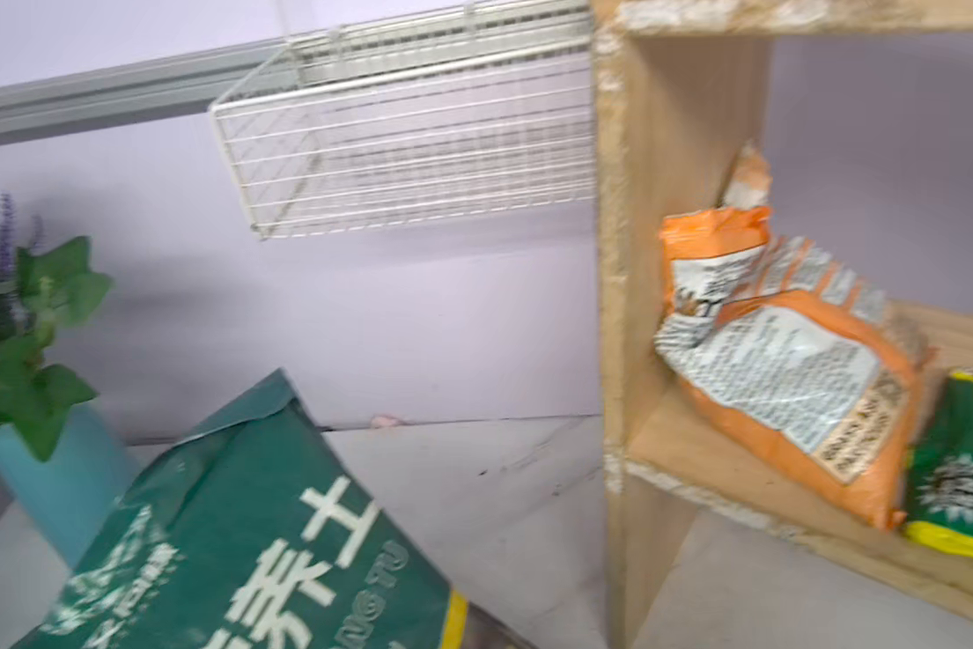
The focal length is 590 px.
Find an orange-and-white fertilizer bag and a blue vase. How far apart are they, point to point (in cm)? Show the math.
Orange-and-white fertilizer bag: pixel (796, 357), depth ≈ 29.1 cm
Blue vase: pixel (68, 489), depth ≈ 48.5 cm
Offset across the image ≈ 49.6 cm
Depth offset = 48.5 - 29.1 = 19.4 cm
Straight-line distance = √(offset across the image² + depth offset²) = √(49.6² + 19.4²) = 53.3 cm
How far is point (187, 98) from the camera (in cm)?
48.6
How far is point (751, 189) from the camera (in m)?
0.32
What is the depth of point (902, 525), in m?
0.27
